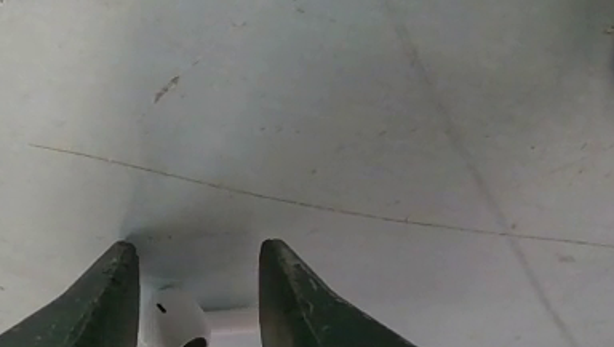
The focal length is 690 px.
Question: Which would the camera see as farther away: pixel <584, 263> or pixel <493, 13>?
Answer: pixel <584, 263>

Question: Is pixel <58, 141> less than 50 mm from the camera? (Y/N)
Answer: N

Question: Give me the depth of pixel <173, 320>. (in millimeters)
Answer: 153

